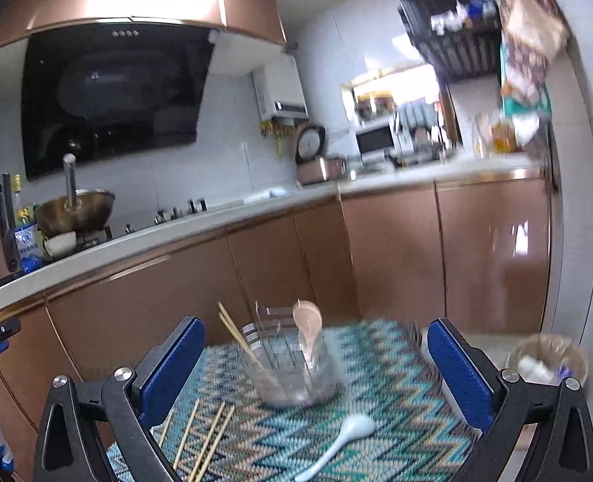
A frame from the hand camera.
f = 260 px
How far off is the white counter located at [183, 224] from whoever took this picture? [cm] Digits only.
67.0
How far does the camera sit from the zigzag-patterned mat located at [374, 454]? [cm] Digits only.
25.0
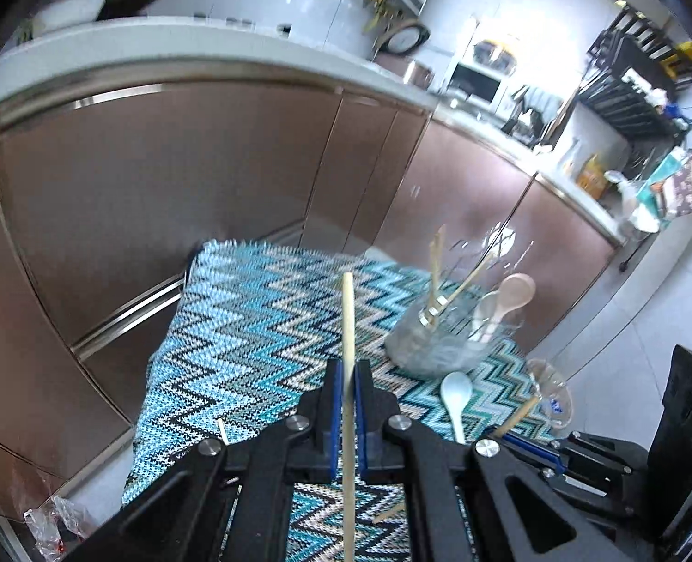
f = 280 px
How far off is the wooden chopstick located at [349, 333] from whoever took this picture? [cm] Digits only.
12.6
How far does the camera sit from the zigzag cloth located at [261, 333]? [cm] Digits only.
35.0
